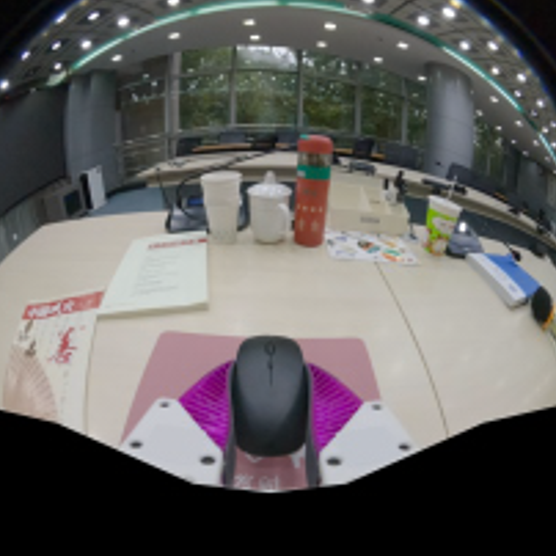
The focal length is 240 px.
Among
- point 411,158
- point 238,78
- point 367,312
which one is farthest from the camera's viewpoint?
point 238,78

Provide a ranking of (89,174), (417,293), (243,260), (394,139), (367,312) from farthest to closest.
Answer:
(394,139) → (89,174) → (243,260) → (417,293) → (367,312)

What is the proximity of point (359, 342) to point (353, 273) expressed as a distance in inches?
6.40

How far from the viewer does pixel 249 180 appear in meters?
1.55

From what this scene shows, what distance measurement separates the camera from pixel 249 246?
49.1cm

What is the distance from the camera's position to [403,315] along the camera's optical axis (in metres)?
0.33

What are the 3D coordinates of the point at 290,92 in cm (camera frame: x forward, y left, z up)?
(380.8, -29.0, 377.3)

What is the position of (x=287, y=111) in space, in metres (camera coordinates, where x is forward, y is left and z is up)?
(4.048, -0.226, 3.384)

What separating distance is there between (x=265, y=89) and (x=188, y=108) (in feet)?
5.30

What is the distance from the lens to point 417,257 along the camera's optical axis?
486mm

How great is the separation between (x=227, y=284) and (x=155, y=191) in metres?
4.24

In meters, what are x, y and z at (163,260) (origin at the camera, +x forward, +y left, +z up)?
(0.417, 0.214, 0.033)

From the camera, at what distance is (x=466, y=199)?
1.46m

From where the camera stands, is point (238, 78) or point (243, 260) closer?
point (243, 260)

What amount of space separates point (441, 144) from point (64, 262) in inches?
181.92

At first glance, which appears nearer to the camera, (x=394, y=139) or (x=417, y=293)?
(x=417, y=293)

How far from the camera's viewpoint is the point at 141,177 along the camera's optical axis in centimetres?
150.9

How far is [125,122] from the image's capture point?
350.0cm

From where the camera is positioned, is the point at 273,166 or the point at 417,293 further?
the point at 273,166

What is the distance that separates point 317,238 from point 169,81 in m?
5.24

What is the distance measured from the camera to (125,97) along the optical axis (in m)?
3.14

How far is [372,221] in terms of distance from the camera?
56.0 cm

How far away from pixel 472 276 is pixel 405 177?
1.39 metres
